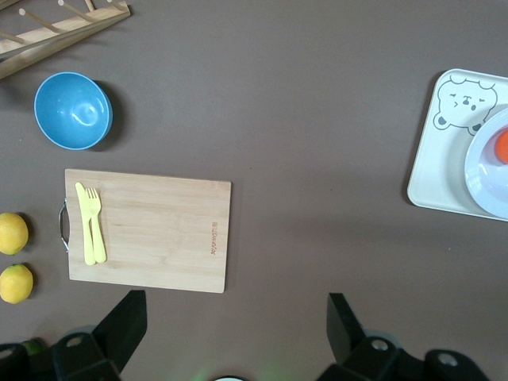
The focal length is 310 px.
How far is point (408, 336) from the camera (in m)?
0.680
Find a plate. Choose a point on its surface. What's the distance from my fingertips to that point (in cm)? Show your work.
Where the fingertips would meet: pixel (237, 310), depth ≈ 16.4 cm
Plate: pixel (490, 181), depth ≈ 60.7 cm
Forward = object depth − fingertip depth = 60.7 − 16.4 = 44.3 cm
Right of the fingertips ≈ 47.6 cm
Down from the fingertips ≈ -8.7 cm
Distance = √(forward² + right² + down²) = √(44.3² + 47.6² + (-8.7)²) = 65.6 cm
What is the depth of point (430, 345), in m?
0.683
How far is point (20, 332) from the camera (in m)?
0.686
